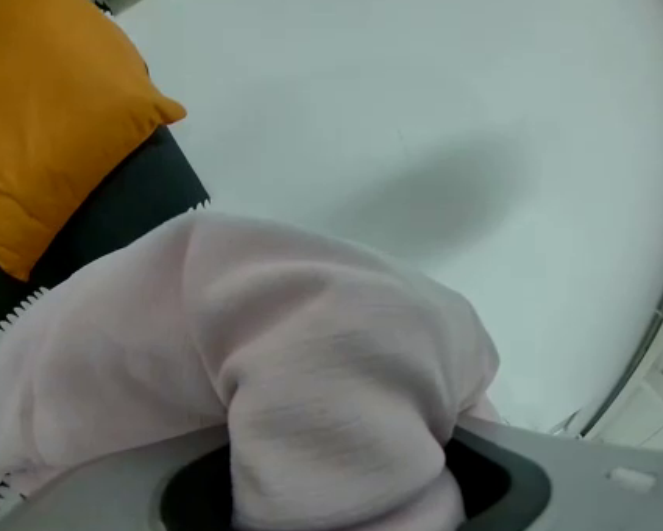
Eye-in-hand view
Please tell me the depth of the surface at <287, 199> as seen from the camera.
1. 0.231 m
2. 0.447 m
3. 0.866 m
2
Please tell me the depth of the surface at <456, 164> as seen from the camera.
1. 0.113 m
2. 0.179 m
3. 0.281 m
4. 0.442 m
4
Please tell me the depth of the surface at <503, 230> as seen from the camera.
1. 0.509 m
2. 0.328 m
1
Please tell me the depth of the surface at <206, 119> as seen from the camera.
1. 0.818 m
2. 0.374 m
2
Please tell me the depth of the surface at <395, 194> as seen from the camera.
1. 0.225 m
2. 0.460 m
2
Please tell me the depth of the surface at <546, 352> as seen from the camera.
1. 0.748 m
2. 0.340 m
1
